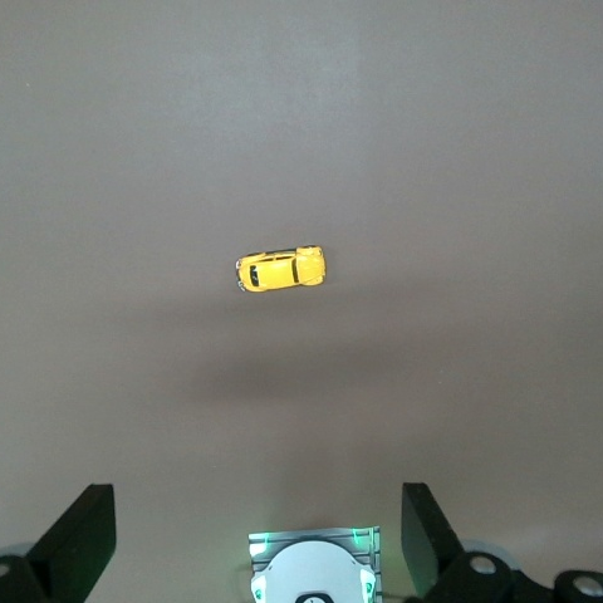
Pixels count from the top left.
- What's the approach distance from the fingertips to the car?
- ~0.43 m
